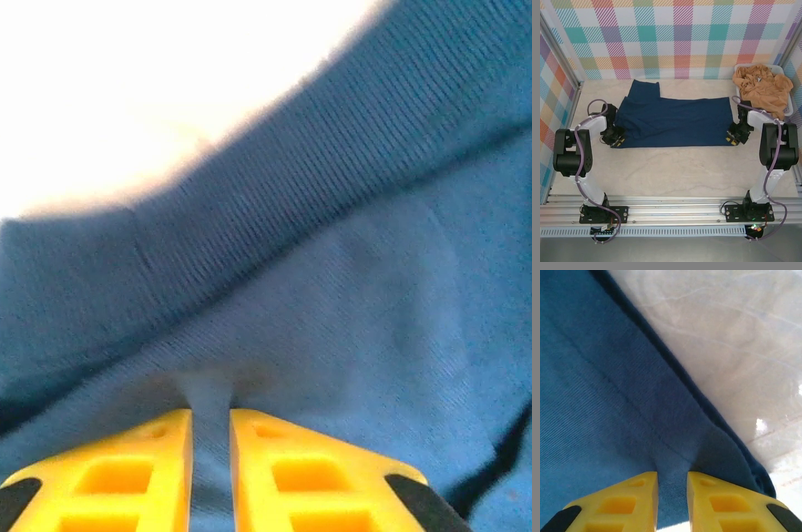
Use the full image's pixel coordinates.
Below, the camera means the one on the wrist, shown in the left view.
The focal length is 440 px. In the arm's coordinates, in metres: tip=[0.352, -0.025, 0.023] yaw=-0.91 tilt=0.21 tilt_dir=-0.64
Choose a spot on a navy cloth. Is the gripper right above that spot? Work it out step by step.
Navy cloth: pixel (324, 288)
Spot straight below the gripper: (211, 431)
Error right in the image ≈ 0.022 m
Error up in the image ≈ 0.033 m
Image right, in the arm's axes = (cos(yaw), sin(yaw)) = (cos(-0.91), sin(-0.91)) = (0.614, -0.790)
Image up, in the arm's axes = (-sin(yaw), cos(yaw)) = (0.790, 0.614)
Move = error right × image right + error up × image up = 0.022 × (0.614, -0.790) + 0.033 × (0.790, 0.614) = (0.040, 0.003) m
Target = tip + move = (0.352, -0.025) + (0.040, 0.003) = (0.392, -0.022) m
Length of the move = √(0.040² + 0.003²) = 0.040 m
Lined up (within 0.02 m)? 0.040 ≥ 0.02, so no
